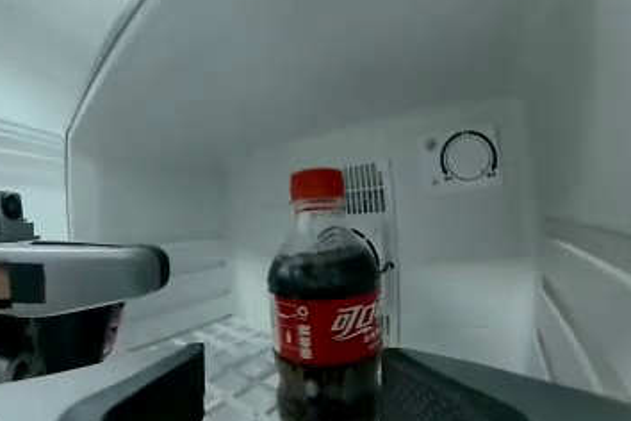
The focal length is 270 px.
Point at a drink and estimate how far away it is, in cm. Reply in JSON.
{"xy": [321, 275], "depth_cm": 9.7}
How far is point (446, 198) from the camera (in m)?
0.212
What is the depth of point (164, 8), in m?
0.101
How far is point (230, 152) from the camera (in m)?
0.322
